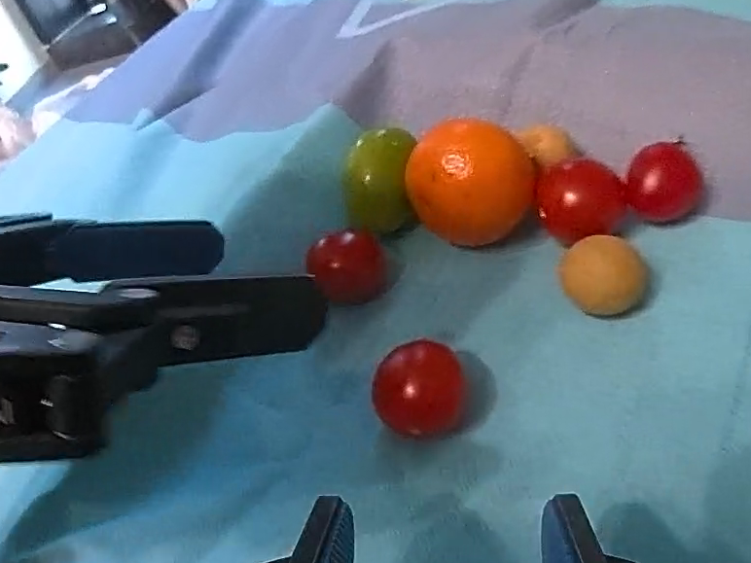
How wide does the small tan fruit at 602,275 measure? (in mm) Close to 26 mm.
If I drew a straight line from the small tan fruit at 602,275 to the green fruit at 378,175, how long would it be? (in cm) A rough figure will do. Around 9 cm.
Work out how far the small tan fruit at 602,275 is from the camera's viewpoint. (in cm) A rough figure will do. Approximately 17 cm.
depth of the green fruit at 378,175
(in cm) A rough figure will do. I'd say 21 cm.
